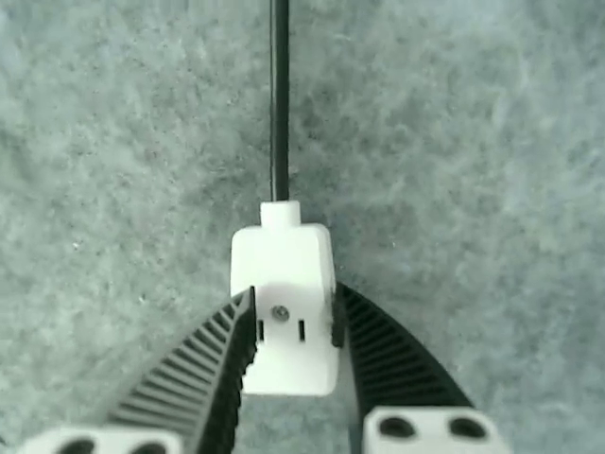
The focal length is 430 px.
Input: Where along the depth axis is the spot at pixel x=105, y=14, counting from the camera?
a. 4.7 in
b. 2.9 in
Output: a
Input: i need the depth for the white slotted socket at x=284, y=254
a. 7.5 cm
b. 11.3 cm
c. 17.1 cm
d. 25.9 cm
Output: b
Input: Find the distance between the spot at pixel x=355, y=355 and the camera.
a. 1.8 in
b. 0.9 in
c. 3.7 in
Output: c
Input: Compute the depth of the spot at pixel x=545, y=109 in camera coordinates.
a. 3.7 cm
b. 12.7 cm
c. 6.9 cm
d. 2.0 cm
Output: b
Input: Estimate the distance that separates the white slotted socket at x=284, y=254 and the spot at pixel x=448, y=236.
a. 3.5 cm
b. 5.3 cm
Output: b
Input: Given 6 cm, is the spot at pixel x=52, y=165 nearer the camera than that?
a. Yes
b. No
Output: b
